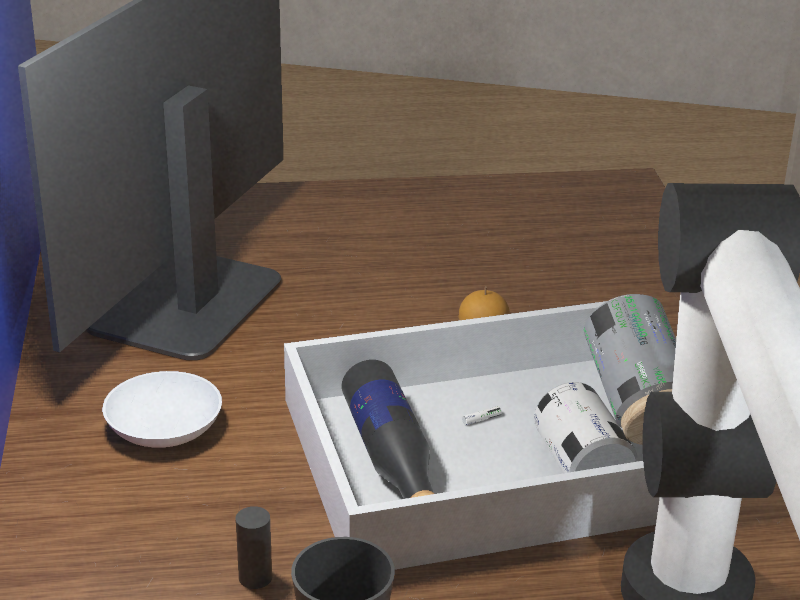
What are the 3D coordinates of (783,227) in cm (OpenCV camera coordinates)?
(30.6, -5.8, 116.6)

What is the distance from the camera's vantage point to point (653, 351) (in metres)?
1.451

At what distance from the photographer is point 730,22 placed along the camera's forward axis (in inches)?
153.83

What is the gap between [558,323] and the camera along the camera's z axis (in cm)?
166.0

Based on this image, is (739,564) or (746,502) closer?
(739,564)

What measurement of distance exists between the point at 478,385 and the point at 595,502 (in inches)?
10.88

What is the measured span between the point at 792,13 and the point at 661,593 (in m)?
2.857

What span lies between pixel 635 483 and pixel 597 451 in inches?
2.04

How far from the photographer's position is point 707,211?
1168mm

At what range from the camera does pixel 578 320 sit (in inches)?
65.59

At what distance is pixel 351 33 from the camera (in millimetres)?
4153

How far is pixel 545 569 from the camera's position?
1.393m

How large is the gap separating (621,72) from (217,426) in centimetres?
270.1

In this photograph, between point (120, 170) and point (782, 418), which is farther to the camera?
point (120, 170)

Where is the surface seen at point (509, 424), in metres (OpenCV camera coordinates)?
(0.119, 0.135, 1.589)

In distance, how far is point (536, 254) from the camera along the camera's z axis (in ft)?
6.307

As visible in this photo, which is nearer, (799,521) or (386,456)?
(799,521)

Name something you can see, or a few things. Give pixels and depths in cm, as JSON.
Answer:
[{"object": "battery", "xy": [481, 415], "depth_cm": 158.7}, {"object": "cylinder", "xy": [254, 547], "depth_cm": 133.7}]
